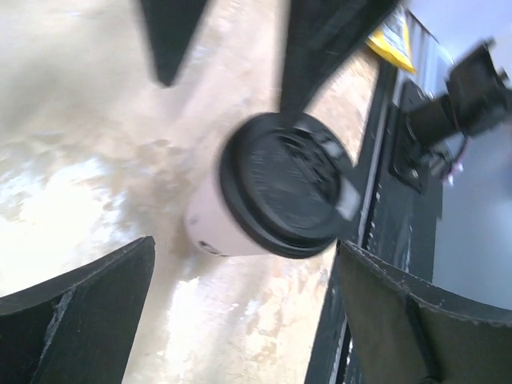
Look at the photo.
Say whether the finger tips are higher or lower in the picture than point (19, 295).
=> The finger tips are higher in the picture.
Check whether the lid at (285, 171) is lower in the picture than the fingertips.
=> No.
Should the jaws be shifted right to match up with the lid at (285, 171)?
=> yes
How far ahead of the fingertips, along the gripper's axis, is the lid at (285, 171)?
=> The lid at (285, 171) is 4.1cm ahead.
